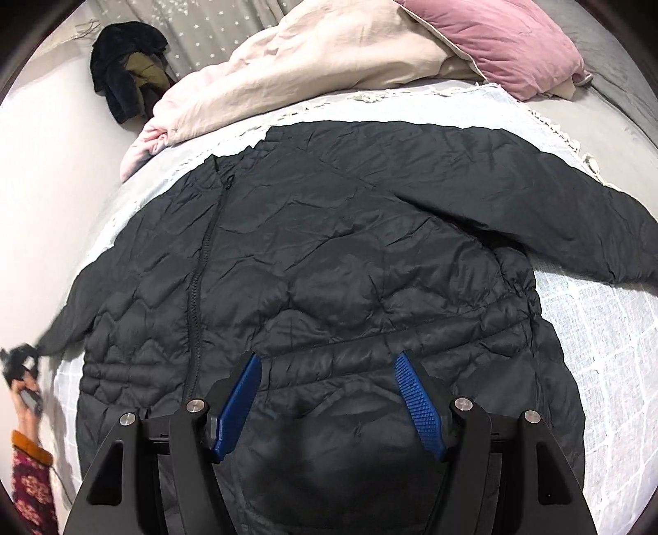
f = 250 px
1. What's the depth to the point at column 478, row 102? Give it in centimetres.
33.2
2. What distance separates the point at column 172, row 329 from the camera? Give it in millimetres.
211
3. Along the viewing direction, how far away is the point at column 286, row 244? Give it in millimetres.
214
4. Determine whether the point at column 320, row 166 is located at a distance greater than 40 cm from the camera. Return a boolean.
False
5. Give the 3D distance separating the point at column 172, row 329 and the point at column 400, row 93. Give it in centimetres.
56.7
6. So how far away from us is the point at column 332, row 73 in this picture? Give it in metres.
0.414
